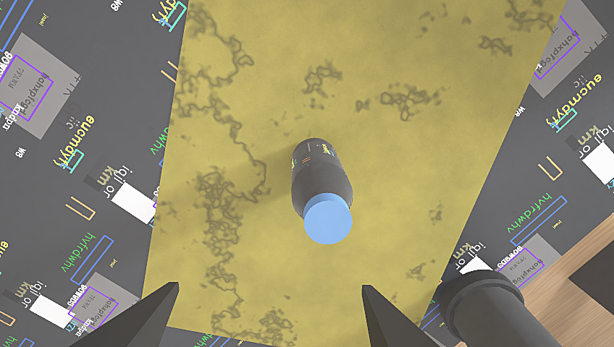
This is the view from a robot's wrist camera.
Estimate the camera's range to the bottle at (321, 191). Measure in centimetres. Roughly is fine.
23 centimeters
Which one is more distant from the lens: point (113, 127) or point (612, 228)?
point (612, 228)
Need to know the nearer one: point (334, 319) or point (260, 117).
point (260, 117)
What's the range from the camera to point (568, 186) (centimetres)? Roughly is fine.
37 centimeters
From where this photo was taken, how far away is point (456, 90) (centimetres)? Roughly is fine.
34 centimeters
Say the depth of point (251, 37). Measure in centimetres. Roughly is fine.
31 centimeters
